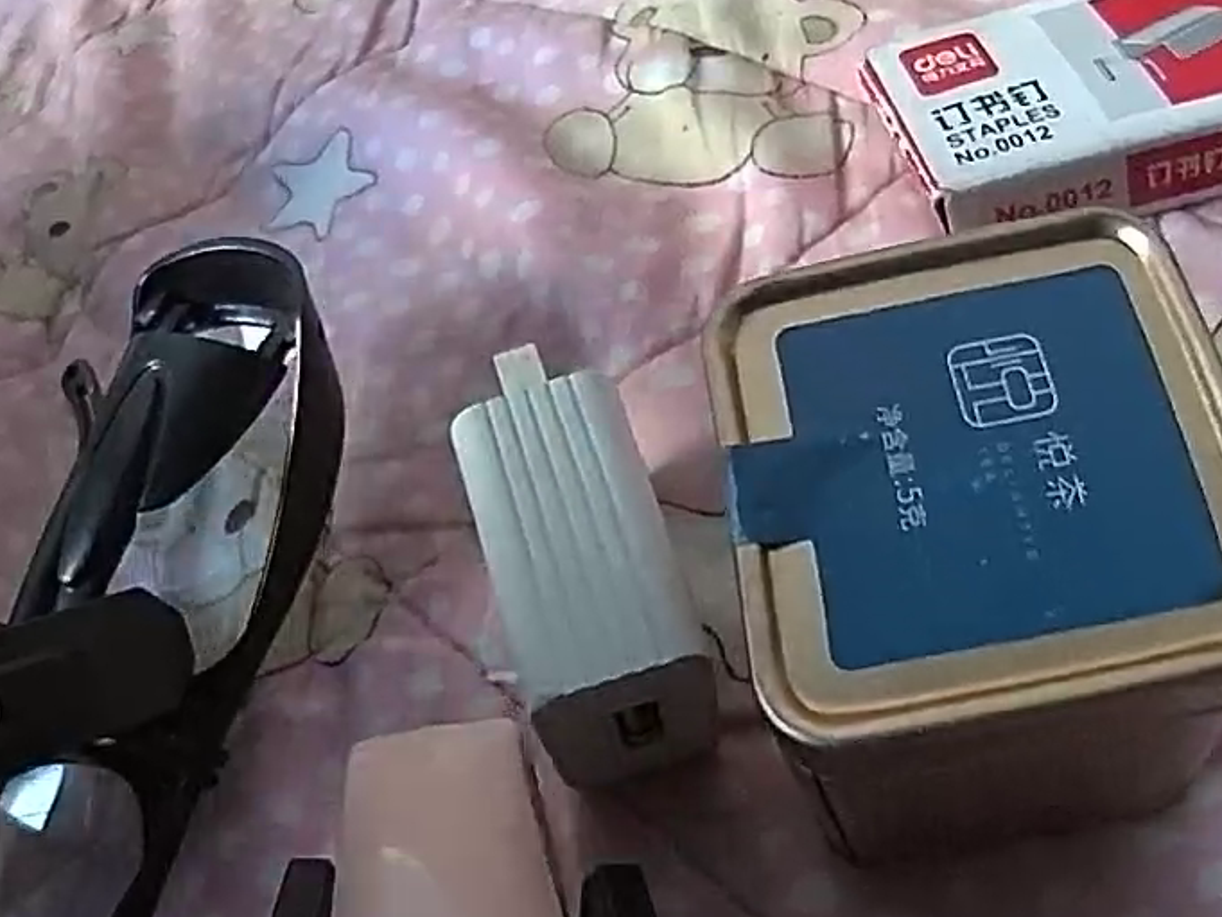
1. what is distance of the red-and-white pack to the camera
It's roughly 0.115 m from the lens.
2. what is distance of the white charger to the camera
The camera is 0.117 m from the white charger.
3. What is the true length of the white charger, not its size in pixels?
0.057 m end to end.
